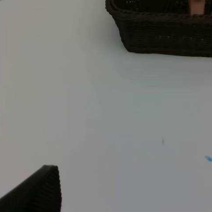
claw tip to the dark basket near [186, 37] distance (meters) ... 0.40
